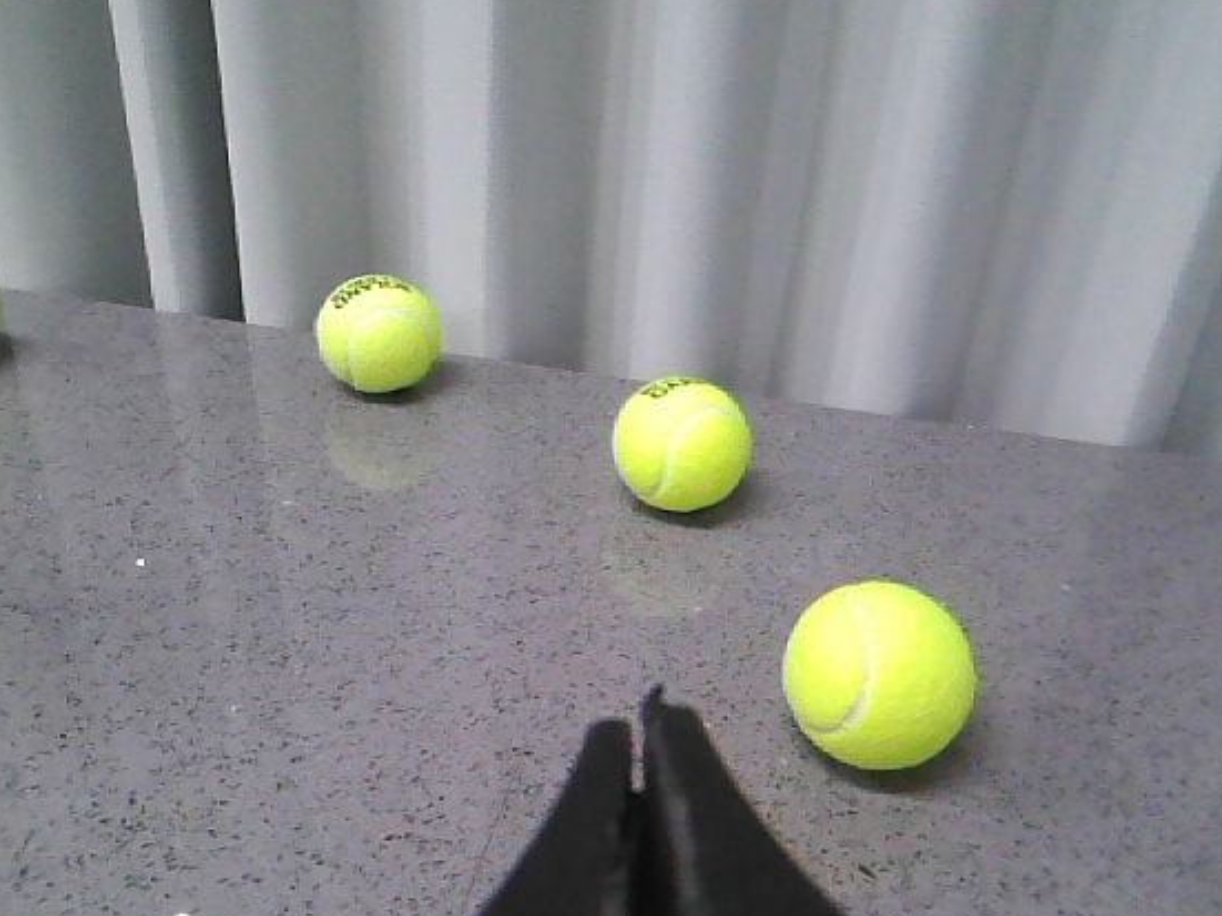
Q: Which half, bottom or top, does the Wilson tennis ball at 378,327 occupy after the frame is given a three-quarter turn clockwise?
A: Bottom.
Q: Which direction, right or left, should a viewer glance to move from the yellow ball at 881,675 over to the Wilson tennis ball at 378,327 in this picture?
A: Left.
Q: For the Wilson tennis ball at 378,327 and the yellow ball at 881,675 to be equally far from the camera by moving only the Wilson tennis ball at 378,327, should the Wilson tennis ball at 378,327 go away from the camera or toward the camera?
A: Toward the camera.
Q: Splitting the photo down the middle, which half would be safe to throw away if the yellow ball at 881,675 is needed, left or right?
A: Left.
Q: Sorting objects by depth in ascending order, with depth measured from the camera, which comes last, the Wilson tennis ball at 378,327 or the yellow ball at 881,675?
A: The Wilson tennis ball.
